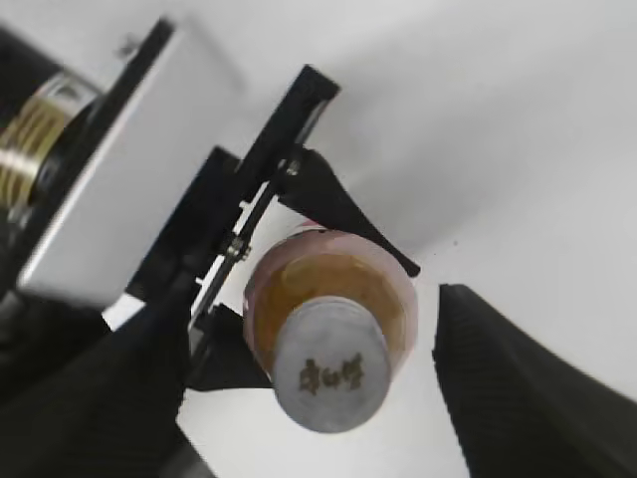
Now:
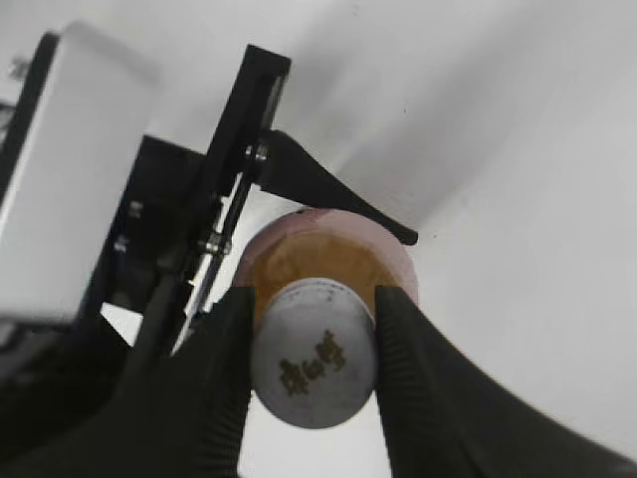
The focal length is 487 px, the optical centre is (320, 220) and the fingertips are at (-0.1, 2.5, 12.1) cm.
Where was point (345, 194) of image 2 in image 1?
[361, 221]
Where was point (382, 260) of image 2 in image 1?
[392, 288]
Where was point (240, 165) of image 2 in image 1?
[268, 175]
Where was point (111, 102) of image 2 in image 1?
[200, 101]
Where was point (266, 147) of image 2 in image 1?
[298, 164]
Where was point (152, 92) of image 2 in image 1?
[234, 99]
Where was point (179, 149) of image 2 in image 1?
[223, 153]
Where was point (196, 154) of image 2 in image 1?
[235, 159]
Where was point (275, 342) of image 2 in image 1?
[301, 350]
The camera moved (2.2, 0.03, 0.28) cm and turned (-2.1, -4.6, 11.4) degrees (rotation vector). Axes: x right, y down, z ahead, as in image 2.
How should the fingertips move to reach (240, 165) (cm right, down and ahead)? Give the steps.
Same point in image 1: (268, 175)
Lens distortion: small
Without the rotation = (268, 175) rotated by (2.1, 4.6, -11.4) degrees = (297, 165)
Disparity in x = 297 − 240 = 57 px
Pixels from centre = 297 − 320 = -23 px
Depth = (focal length × move right − pixels from centre × move ahead) / disparity = (487 × 2.2 − (-23) × 0.28) / 57 = (1071.4 − (-6.44)) / 57 = 1077.84 / 57 = 18.9 cm
Right of the camera = (x − centre x) × depth / focal length = (240 − 320) × 18.9 / 487 = -3.1 cm
Down from the camera = (y − centre y) × depth / focal length = (165 − 220) × 18.9 / 487 = -2.1 cm
From the fingertips = (right, down, depth) − fingertips = (-3.1, -2.1, 18.9) − (-0.1, 2.5, 12.1) = (-3.0, -4.6, 6.8) cm
Between the fingers? no
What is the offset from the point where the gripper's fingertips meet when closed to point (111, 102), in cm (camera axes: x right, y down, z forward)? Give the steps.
Same point in image 1: (200, 101)
Lens distortion: small
Without the rotation = (200, 101) rotated by (2.1, 4.6, -11.4) degrees = (217, 106)
Disparity in x = 217 − 111 = 106 px
Pixels from centre = 217 − 320 = -103 px
Depth = (focal length × move right − pixels from centre × move ahead) / disparity = (487 × 2.2 − (-103) × 0.28) / 106 = (1071.4 − (-28.84)) / 106 = 1100.24 / 106 = 10.4 cm
Right of the camera = (x − centre x) × depth / focal length = (111 − 320) × 10.4 / 487 = -4.5 cm
Down from the camera = (y − centre y) × depth / focal length = (102 − 220) × 10.4 / 487 = -2.5 cm
From the fingertips = (right, down, depth) − fingertips = (-4.5, -2.5, 10.4) − (-0.1, 2.5, 12.1) = (-4.4, -5.0, -1.7) cm
Between the fingers? no
